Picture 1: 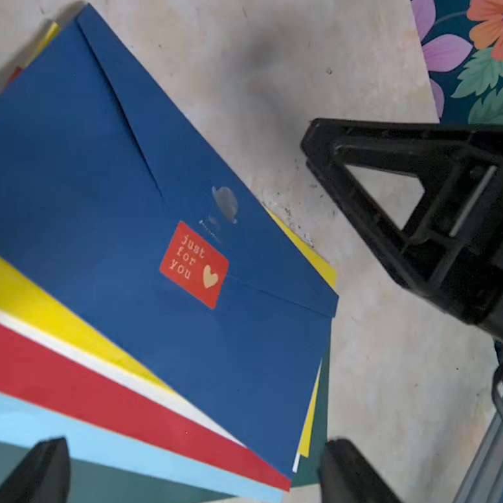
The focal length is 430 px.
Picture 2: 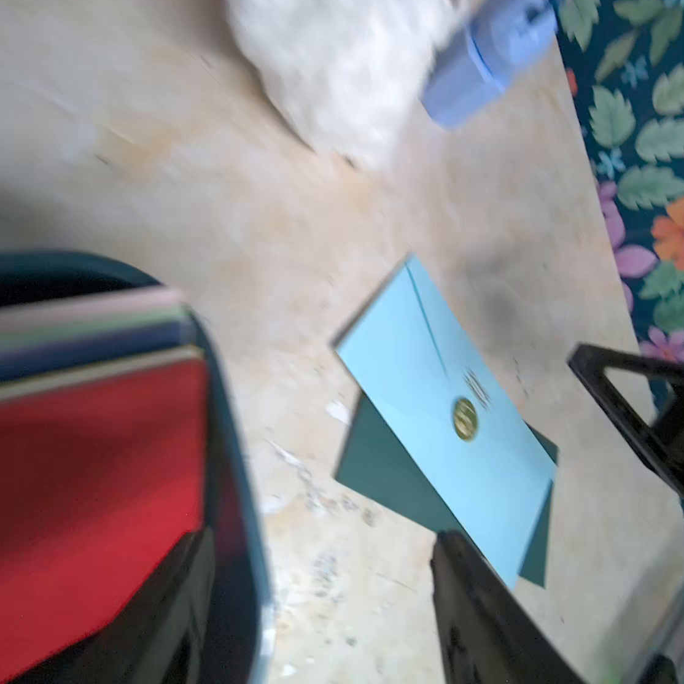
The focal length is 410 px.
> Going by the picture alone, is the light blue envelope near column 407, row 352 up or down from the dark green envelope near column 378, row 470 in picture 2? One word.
up
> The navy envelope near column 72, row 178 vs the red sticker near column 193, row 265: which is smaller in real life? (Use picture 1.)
the red sticker
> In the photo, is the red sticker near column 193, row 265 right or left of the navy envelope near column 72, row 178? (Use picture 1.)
right
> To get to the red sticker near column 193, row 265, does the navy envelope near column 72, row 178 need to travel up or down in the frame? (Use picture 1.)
down
